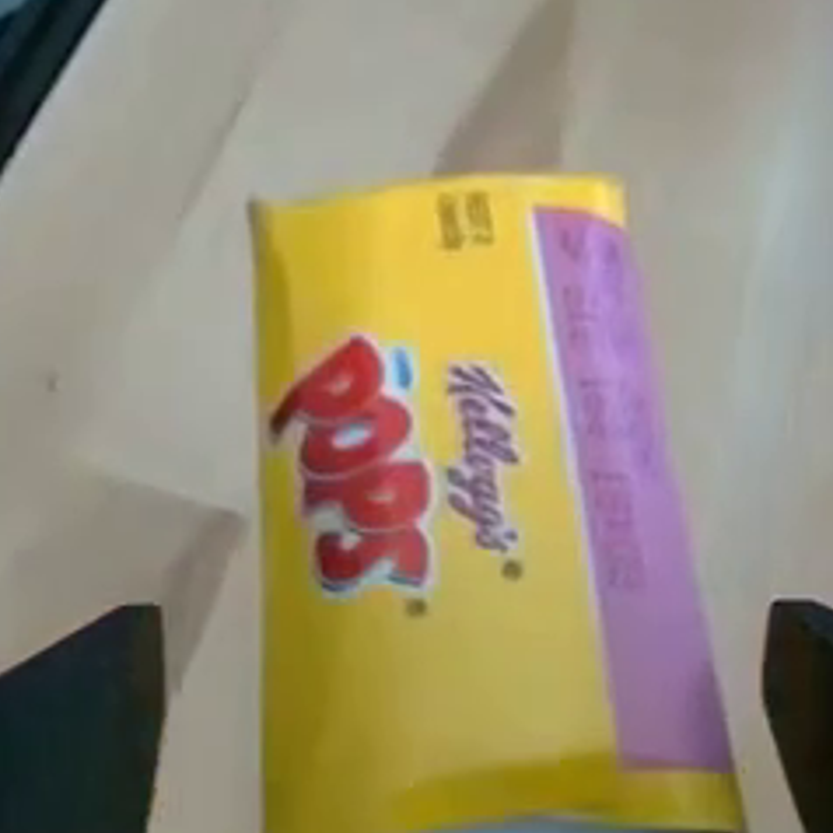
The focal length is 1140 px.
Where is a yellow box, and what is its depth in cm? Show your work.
Location: (481, 565)
Edges: (265, 590), (691, 560)
Size in the image = sqrt((691 - 265)**2 + (590 - 560)**2) = 427 px
Real size ~ 3.7 cm
Distance from the camera = focal length * real size / size in the image = 1140 * 3.7 / 427 = 9.9 cm
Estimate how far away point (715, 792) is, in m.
0.089
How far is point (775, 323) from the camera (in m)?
0.255
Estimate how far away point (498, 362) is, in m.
0.104
